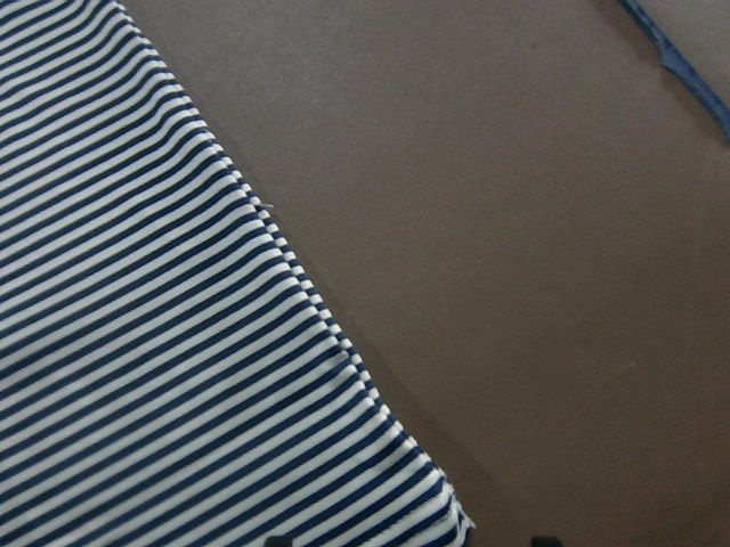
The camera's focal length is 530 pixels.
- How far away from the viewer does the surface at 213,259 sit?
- 18.9 cm
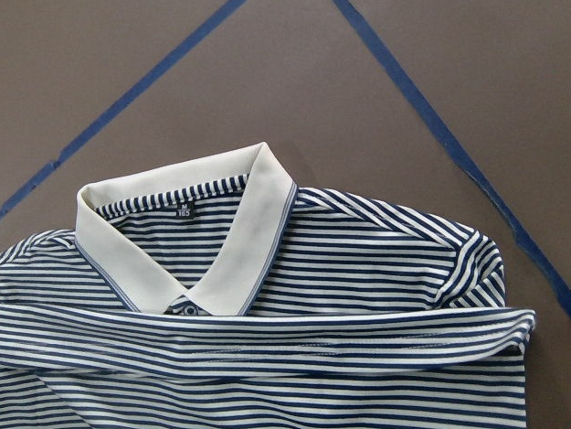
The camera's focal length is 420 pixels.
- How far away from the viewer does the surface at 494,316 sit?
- 25.4 cm
